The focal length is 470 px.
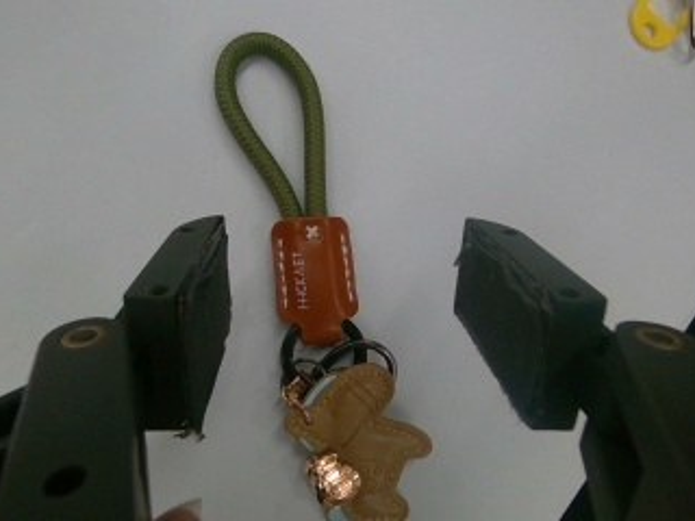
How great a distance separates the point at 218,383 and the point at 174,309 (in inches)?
3.20

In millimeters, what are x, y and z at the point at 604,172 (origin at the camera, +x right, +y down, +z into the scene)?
(101, -35, 192)

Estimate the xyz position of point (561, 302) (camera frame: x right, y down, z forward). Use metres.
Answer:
(0.034, 0.007, 0.079)

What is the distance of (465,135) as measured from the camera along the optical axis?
0.580 ft

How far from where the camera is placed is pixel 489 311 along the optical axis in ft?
0.330

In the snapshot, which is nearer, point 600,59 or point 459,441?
point 459,441

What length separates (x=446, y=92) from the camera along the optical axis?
176 mm

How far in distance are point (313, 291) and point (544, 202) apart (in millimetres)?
98

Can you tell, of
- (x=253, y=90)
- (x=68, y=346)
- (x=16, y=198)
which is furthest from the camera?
(x=253, y=90)

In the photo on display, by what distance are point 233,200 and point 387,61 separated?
7.6 centimetres

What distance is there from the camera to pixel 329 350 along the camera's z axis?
0.509 ft

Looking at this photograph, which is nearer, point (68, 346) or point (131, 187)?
point (68, 346)

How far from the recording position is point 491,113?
180mm

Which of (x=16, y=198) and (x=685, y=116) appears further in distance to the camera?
(x=685, y=116)

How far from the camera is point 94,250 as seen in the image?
0.460 ft

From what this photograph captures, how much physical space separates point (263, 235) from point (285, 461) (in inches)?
2.91

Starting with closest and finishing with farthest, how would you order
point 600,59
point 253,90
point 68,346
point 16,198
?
point 68,346, point 16,198, point 253,90, point 600,59

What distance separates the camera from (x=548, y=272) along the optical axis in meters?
0.088

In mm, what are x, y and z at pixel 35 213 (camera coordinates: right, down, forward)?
(-95, -14, 136)

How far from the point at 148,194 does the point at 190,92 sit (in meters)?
0.037

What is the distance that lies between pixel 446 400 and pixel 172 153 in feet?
0.411

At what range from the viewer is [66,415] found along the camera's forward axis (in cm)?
5.6

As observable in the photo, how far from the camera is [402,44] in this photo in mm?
173
